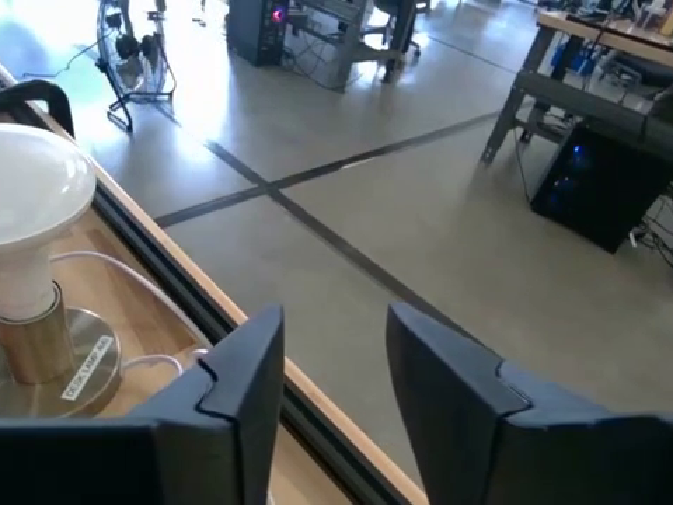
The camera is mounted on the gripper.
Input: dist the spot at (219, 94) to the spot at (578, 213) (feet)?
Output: 7 feet
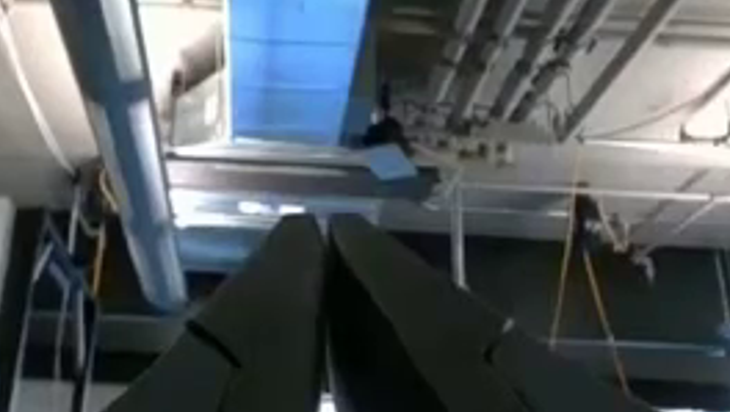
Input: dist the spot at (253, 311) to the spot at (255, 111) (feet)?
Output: 10 feet
